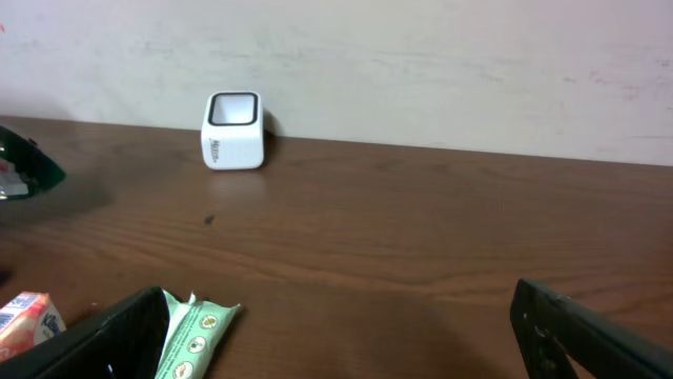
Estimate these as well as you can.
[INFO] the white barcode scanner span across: 3.5 inches
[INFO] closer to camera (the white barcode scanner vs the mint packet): the mint packet
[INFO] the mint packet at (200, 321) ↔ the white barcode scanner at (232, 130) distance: 11.8 inches
